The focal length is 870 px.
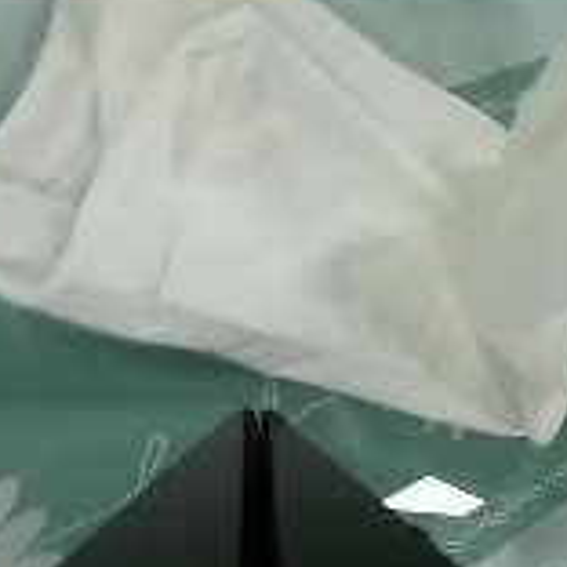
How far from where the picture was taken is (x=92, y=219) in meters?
0.381

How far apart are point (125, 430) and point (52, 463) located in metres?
0.035

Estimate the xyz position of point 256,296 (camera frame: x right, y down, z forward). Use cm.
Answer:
(-1.3, 0.6, 42.5)

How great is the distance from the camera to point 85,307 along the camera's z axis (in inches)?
14.92

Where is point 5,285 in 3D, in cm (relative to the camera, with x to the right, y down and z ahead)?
(-11.5, 0.1, 36.1)

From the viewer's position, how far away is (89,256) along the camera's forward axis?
0.380m

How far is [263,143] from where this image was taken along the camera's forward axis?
0.429 meters

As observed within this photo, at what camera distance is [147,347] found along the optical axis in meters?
0.394

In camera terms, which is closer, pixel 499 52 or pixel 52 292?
pixel 52 292

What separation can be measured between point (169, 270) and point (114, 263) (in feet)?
0.087

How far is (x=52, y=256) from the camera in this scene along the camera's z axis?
37.2cm

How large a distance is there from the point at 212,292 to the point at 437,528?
19.3 cm

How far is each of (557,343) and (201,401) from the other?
0.800ft

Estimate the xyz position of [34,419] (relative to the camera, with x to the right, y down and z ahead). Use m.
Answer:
(-0.105, 0.058, 0.366)

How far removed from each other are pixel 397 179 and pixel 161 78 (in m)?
0.144

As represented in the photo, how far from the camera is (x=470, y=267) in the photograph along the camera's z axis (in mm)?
500

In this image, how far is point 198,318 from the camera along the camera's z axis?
0.408 m

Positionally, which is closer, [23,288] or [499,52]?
[23,288]

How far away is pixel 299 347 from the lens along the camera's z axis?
0.437 metres

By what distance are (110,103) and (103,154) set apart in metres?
0.023
